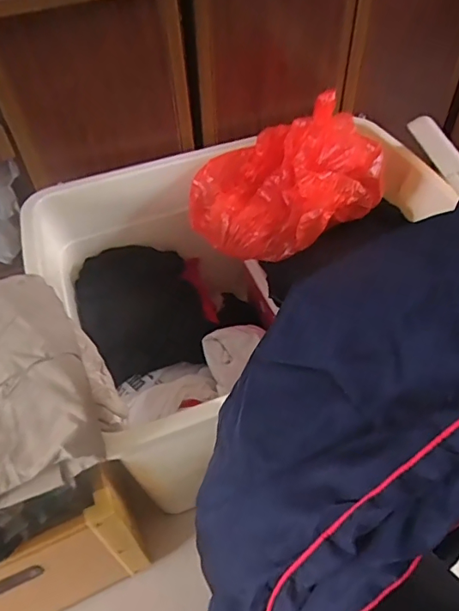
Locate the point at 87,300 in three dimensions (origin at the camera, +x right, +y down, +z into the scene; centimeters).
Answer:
(-25.0, -0.8, 87.7)

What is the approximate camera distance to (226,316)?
1111mm

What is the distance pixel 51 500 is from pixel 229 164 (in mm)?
638

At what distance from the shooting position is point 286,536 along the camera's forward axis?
1.301 feet

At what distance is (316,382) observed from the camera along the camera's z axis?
455 mm

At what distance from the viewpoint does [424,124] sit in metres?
0.735

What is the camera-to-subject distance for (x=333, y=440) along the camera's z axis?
1.385 ft

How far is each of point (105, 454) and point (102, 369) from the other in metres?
0.171

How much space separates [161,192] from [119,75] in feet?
0.652

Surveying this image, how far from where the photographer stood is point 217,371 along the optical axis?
2.753 ft

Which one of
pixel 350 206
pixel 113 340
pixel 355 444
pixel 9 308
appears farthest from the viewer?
pixel 113 340

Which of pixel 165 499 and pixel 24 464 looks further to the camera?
pixel 165 499

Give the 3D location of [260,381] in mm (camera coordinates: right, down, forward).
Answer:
(32, 79, 501)

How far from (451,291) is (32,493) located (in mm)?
464

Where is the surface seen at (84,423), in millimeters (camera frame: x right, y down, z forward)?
(-149, 121, 504)

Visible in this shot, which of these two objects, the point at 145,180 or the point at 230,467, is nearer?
the point at 230,467

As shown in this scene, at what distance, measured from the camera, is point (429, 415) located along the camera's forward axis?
1.176 feet

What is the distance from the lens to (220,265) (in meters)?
1.011

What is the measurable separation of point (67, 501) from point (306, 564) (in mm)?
344

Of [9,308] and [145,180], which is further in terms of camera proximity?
[145,180]

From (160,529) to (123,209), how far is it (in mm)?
578

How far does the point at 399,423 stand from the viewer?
37.5 centimetres

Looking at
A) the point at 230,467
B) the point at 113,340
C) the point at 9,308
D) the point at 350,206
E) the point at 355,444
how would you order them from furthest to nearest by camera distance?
the point at 113,340 > the point at 350,206 > the point at 9,308 > the point at 230,467 > the point at 355,444
